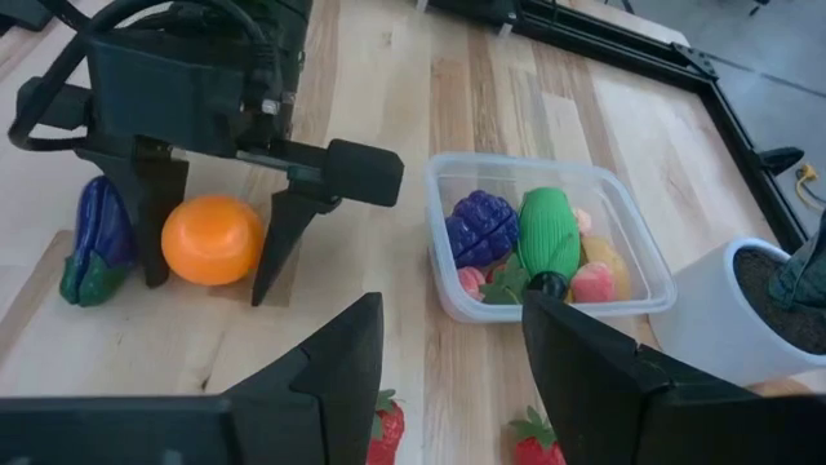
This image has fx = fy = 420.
- Were the wrist camera rolled upside down about its lens axis, would the eggplant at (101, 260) show up to the right or left of the fruit at (483, 221)?
1) right
2) left
- 1) right
- In a per-half count of items, which half's total, left or right, does the eggplant add to?
1) left
2) right
- 1) left
- Which way could the strawberry at (389, 420) slide in the image and risk hitting the orange at (213, 230), left or right?
1) right
2) left
- 2) left
- Sliding the strawberry at (389, 420) away from the orange at (213, 230)? Push it right or left, as the camera sees it?
1) left
2) right
- 2) right
